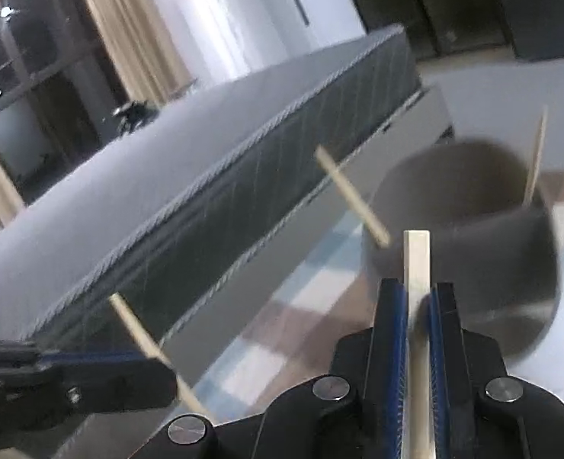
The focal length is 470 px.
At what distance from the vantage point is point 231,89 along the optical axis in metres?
1.65

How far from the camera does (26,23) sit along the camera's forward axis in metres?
3.66

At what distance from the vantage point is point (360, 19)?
2.26 metres

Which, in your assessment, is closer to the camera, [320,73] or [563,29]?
[320,73]

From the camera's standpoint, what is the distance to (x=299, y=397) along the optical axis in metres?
0.08

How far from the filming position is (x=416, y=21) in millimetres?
2038

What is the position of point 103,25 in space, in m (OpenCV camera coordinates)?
(-1.768, -1.760, 3.864)

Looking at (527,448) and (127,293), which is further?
(127,293)

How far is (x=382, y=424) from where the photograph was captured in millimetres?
74

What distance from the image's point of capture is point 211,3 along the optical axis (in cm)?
264.8

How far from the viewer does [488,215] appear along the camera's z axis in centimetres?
25.5

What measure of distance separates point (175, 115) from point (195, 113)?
303 millimetres

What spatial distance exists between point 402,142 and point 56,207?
3.960 ft

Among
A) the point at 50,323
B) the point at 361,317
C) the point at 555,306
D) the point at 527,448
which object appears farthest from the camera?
the point at 50,323

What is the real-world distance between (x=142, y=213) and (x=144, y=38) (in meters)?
3.79

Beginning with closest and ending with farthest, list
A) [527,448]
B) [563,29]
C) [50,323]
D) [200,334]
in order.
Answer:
[527,448] → [50,323] → [200,334] → [563,29]

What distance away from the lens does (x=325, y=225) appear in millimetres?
1001

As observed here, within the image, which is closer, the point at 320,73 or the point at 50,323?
the point at 50,323

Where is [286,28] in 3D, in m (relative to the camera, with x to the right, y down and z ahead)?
(-0.019, -1.194, 2.666)

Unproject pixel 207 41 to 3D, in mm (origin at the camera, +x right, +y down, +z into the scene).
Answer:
(-561, -1240, 3021)

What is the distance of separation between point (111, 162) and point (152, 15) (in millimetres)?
2973

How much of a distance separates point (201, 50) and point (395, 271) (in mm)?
3773

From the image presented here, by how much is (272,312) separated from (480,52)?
1852mm
